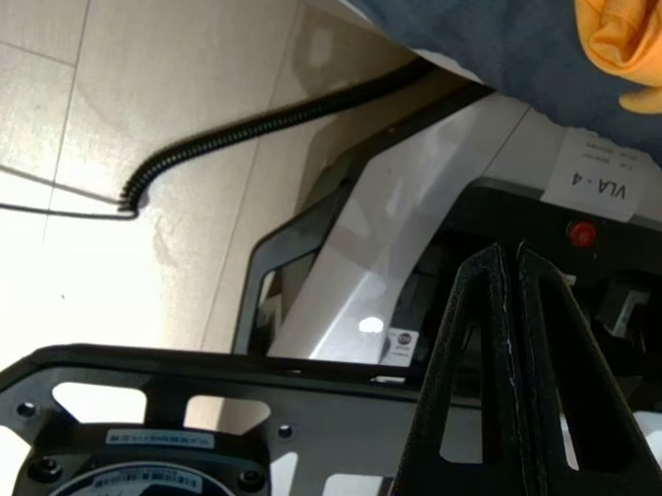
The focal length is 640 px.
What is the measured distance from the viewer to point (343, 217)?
624mm

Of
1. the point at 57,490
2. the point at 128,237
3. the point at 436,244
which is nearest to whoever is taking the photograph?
the point at 57,490

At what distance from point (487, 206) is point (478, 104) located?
0.330 ft

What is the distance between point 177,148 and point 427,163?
38.0cm

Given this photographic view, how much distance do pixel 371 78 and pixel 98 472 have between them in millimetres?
681

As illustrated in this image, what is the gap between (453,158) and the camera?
61.7 cm

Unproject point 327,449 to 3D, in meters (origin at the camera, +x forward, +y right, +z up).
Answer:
(0.308, -0.001, -0.097)

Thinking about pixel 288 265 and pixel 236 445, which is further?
pixel 288 265

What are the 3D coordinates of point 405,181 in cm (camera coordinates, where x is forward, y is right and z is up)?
(60.6, 7.1, 6.2)

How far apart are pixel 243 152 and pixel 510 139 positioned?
0.374m

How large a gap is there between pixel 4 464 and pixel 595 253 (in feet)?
1.875

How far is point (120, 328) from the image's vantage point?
3.058 ft

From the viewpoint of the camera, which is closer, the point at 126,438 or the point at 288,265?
the point at 126,438

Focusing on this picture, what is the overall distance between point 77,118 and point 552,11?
687mm

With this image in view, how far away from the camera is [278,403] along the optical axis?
0.981 ft

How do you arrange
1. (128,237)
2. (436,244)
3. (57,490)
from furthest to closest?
(128,237)
(436,244)
(57,490)

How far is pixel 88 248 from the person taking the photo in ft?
2.939

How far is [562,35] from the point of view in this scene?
1.019ft

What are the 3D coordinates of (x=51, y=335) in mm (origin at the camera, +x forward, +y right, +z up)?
(928, -366, -119)

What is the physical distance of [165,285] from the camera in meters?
0.918

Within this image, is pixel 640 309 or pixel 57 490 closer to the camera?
pixel 57 490

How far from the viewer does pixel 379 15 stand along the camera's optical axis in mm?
372

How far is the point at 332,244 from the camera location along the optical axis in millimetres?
628
